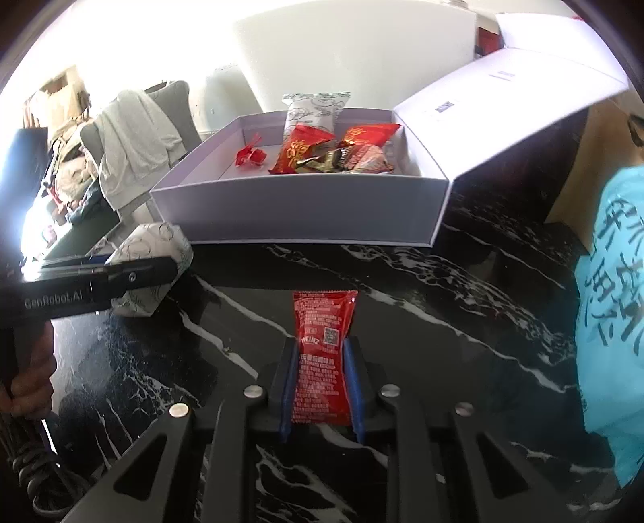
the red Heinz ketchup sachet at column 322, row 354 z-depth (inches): 5
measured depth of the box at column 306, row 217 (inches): 7
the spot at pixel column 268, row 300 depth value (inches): 6
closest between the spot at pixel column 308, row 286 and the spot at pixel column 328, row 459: spot at pixel column 328, row 459
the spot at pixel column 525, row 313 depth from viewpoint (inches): 5
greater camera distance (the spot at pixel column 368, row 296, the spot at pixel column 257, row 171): spot at pixel column 257, row 171
